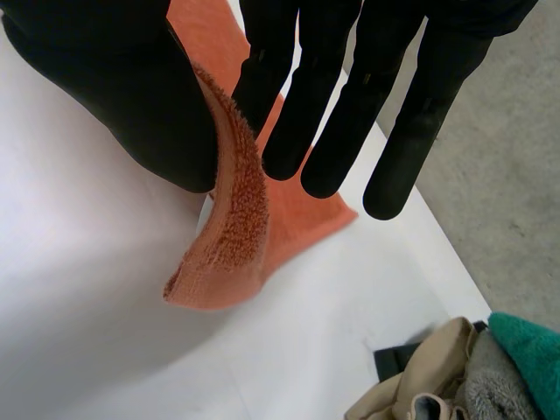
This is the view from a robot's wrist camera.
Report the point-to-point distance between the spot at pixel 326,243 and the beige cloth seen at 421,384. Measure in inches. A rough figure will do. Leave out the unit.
6
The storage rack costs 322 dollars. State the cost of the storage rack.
The storage rack costs 322 dollars.
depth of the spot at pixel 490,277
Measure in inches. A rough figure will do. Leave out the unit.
24
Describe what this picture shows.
Black gripper fingers are holding an orange towel over a white surface, with a pile of green, grey and beige fabrics in the lower right corner and a grey floor beyond.
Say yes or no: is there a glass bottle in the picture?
No, there is no glass bottle in view.
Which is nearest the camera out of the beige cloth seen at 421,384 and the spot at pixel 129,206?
spot at pixel 129,206
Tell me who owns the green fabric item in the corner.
Can't tell from the photo.
